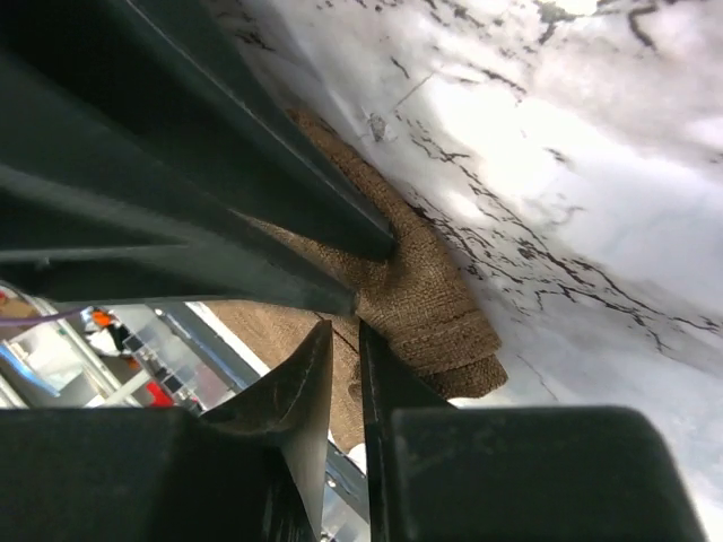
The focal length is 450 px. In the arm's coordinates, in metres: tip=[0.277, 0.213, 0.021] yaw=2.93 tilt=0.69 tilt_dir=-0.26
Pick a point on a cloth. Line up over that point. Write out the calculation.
Cloth: at (415, 299)
Spot straight below the gripper: (366, 311)
Offset right in the picture ≈ 0.026 m
Offset up in the picture ≈ 0.040 m
Picture right, in the arm's axes = (cos(yaw), sin(yaw)) = (cos(2.93), sin(2.93)) = (-0.978, 0.210)
Picture up, in the arm's axes = (-sin(yaw), cos(yaw)) = (-0.210, -0.978)
Move = offset right × picture right + offset up × picture up = 0.026 × (-0.978, 0.210) + 0.040 × (-0.210, -0.978) = (-0.034, -0.034) m
Goal = tip + move = (0.277, 0.213) + (-0.034, -0.034) = (0.243, 0.179) m
Length of the move = √((-0.034)² + (-0.034)²) = 0.048 m
Lined up already (within 0.02 m)? 0.048 ≥ 0.02, so no
